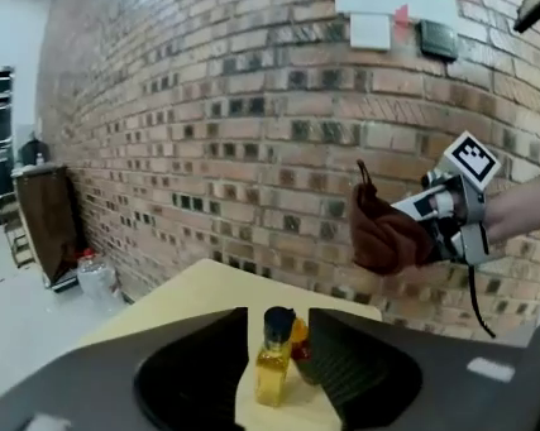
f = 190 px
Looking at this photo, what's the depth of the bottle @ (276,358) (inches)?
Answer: The bottle @ (276,358) sits 8 in from the camera.
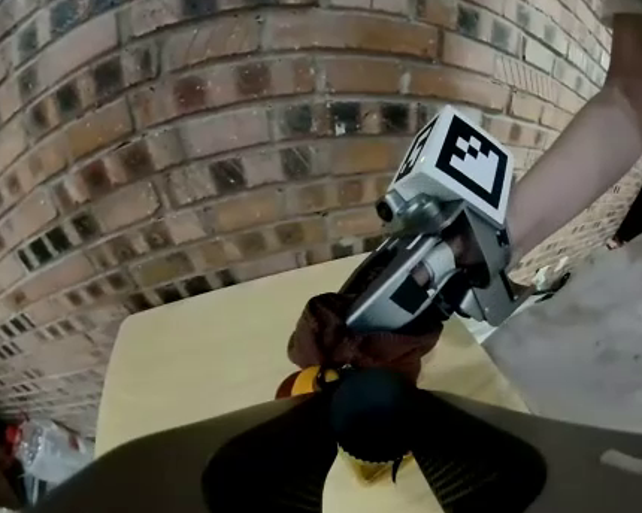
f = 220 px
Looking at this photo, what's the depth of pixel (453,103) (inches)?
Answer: Pixel (453,103) sits 12 in from the camera.
